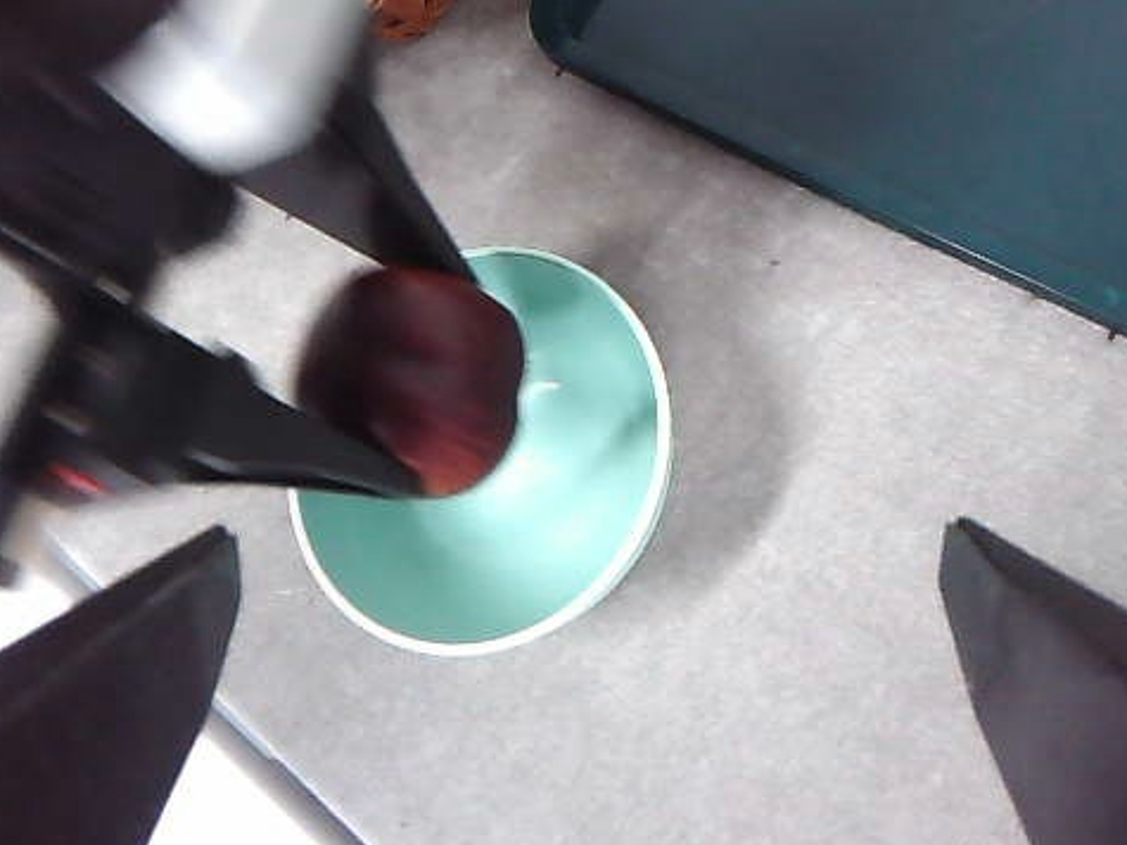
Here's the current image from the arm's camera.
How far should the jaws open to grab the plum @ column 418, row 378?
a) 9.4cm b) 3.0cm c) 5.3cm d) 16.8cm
c) 5.3cm
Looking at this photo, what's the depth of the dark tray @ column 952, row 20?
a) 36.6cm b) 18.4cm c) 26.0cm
a) 36.6cm
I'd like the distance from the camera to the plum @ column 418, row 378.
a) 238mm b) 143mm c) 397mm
a) 238mm
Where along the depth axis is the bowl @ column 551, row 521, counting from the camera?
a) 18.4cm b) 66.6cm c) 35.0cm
c) 35.0cm
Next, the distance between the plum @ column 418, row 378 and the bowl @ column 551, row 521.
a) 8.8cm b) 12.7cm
b) 12.7cm
